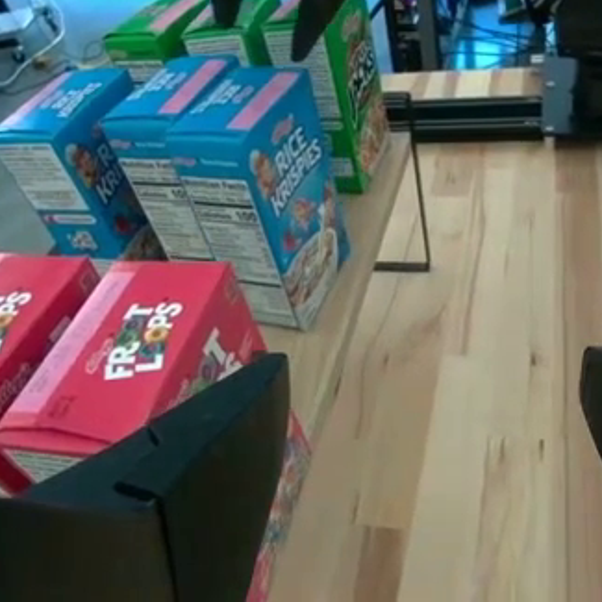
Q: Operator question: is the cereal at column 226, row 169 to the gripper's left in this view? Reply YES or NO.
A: YES
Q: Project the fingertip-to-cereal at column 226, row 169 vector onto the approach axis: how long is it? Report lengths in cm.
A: 17.1 centimetres
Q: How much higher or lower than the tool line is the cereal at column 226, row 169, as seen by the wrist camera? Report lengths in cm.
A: Up: 0.8 centimetres
